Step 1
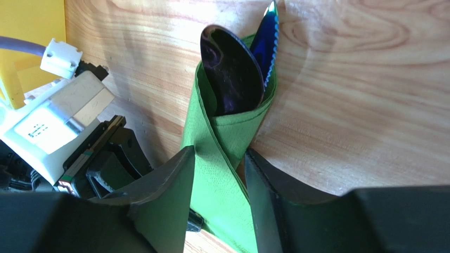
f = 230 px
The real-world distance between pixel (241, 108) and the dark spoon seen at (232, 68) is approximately 22mm.
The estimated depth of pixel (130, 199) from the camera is 69mm.
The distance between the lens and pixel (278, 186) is 83mm.
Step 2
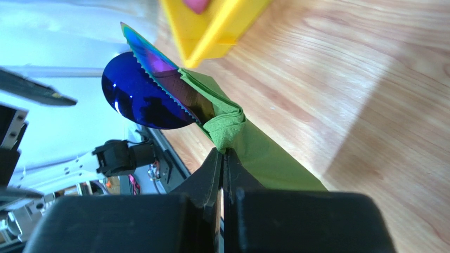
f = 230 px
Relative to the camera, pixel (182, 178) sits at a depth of 541mm.
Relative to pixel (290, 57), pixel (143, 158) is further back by 353mm.
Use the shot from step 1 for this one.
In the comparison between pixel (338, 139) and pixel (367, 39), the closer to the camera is pixel (367, 39).
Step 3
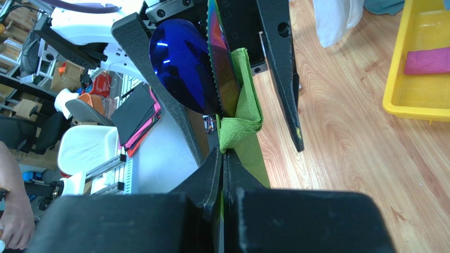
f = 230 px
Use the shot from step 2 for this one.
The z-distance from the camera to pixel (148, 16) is 436mm.
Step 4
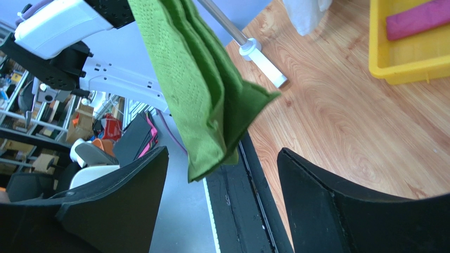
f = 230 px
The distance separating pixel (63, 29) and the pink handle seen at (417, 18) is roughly 532mm.
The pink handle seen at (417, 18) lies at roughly 347mm from the camera.
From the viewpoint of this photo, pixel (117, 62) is 783mm away.
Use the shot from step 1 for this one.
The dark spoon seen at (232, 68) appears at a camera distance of 105mm.
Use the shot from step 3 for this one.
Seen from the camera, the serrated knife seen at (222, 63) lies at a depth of 123mm.
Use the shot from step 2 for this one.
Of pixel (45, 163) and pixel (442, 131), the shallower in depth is pixel (442, 131).
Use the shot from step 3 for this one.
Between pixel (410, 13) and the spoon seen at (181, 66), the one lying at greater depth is pixel (410, 13).
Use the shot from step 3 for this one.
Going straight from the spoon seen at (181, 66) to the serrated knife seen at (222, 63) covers 22mm.
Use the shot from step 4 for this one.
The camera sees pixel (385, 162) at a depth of 335mm.
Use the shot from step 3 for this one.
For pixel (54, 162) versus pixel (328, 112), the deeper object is pixel (54, 162).
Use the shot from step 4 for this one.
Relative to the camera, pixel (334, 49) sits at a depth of 461mm.
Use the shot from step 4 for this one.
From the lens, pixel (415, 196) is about 299mm away.
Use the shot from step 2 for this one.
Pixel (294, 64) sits 251mm from the camera.
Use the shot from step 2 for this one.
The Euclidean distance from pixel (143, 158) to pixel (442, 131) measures 585mm.
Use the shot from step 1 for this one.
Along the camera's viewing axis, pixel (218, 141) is 134mm out.
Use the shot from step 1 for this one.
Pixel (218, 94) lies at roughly 119mm from the camera.
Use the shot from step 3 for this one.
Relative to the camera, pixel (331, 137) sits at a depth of 461mm.
